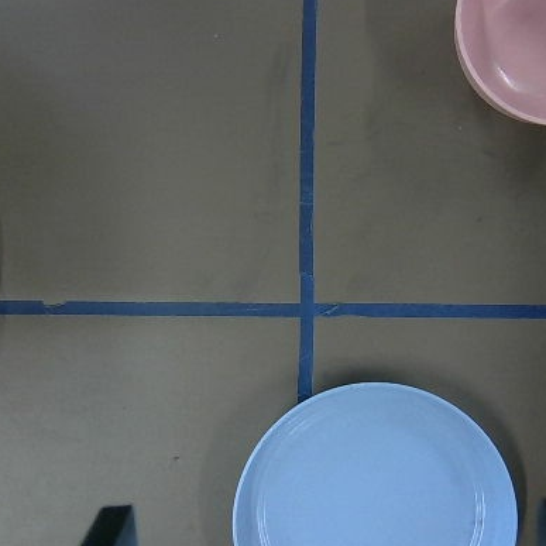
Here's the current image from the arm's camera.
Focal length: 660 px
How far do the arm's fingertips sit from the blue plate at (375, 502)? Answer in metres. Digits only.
0.341

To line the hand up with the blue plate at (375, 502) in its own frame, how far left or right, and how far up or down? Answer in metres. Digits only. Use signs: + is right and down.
(0.055, 0.139)

